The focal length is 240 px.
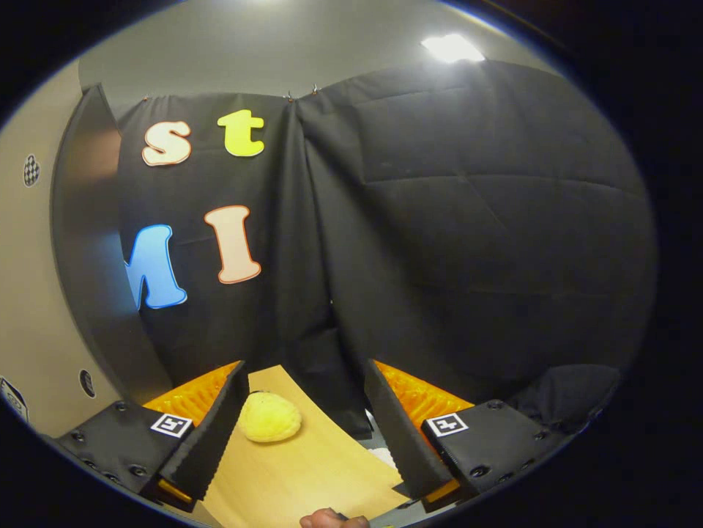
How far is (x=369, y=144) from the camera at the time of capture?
73.8 cm

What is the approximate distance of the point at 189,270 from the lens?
641 mm

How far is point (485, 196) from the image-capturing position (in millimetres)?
569

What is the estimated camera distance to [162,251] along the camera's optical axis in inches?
22.07

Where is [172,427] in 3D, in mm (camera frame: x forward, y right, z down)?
(48, -64, 72)

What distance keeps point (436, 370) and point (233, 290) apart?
0.77m

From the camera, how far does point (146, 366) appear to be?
1.105 ft

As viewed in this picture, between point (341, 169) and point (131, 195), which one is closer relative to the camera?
point (131, 195)

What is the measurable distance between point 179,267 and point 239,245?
237 mm

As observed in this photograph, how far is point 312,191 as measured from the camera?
0.89m

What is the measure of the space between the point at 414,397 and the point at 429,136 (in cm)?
78.6

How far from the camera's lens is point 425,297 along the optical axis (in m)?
0.69

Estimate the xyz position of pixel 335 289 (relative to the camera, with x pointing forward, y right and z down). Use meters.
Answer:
(0.841, -0.058, 0.104)

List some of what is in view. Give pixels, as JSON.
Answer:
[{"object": "table", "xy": [306, 477]}]

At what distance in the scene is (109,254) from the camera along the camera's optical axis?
0.928ft

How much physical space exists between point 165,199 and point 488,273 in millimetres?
1035

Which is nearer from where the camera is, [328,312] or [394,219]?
[394,219]

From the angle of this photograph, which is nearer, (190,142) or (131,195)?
(131,195)
